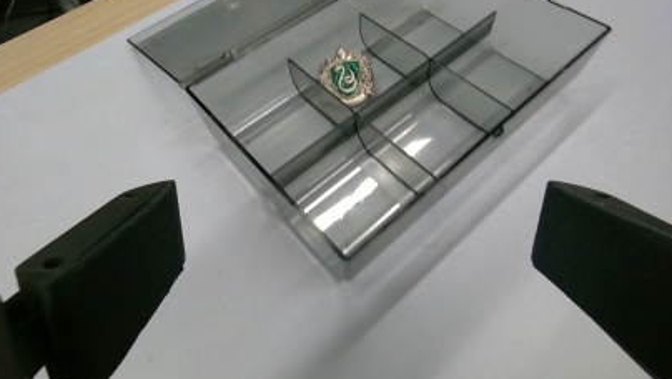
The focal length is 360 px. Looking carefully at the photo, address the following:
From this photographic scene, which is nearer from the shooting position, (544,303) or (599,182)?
(544,303)

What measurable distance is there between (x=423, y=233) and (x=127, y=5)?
0.332 meters

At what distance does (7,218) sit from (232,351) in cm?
15.4

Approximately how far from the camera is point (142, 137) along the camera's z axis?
222 millimetres

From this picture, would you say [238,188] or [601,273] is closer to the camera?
[601,273]

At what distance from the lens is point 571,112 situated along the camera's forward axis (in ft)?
0.700

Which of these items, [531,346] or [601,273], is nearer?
[601,273]

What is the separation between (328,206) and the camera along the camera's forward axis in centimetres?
19.0

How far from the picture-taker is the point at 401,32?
253 millimetres

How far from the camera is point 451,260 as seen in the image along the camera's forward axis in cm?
17.5

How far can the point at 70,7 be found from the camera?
4.222 ft

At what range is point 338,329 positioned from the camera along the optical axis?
0.535 ft

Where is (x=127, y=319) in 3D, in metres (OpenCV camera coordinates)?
(-0.042, 0.026, 0.072)

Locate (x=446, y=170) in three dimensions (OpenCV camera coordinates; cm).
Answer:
(4.5, -0.8, 14.8)

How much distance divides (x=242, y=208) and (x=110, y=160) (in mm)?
92

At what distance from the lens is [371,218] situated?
7.31 inches

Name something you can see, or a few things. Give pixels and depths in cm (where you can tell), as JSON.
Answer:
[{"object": "small enamel badge", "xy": [350, 75], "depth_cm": 23.2}, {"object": "smoke-grey clear plastic organiser box", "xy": [328, 240]}]

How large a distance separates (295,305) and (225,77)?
0.408ft
